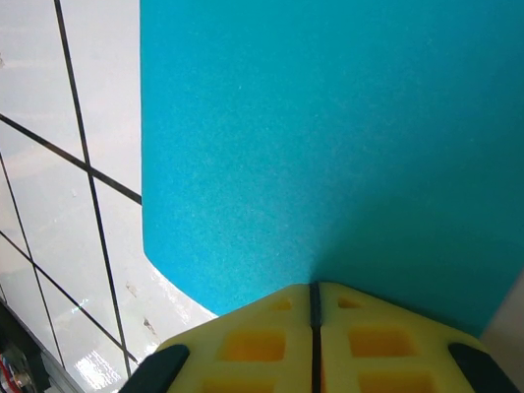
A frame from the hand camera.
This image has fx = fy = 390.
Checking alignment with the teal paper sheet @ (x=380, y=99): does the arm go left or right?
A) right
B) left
A) right
